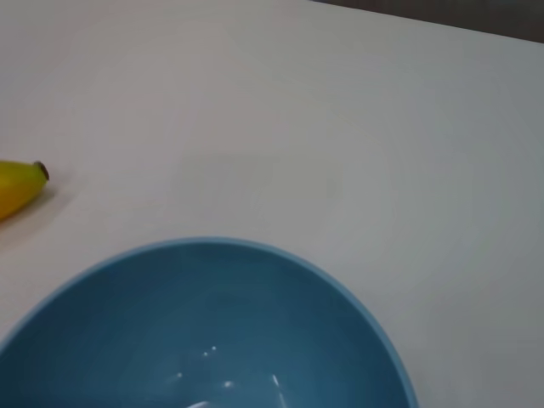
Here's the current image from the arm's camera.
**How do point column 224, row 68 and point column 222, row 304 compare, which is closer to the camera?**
point column 222, row 304

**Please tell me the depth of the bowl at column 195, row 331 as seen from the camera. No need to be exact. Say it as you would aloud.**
nine inches

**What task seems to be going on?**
The robot may be about to put the yellow fruit into the blue bowl.

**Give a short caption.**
Blue bowl and banana tip on a white table

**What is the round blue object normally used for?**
Holding or serving food

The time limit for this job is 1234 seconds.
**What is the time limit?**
1234 seconds

